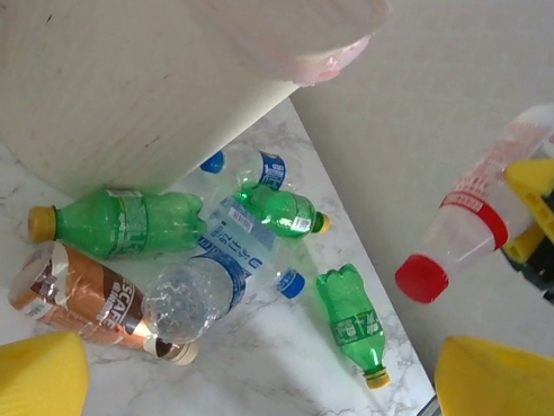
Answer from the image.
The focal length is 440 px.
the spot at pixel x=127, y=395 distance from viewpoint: 36.6 cm.
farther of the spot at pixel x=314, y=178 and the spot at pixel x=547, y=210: The spot at pixel x=314, y=178.
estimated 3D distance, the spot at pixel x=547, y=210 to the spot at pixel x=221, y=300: 25.0 cm.
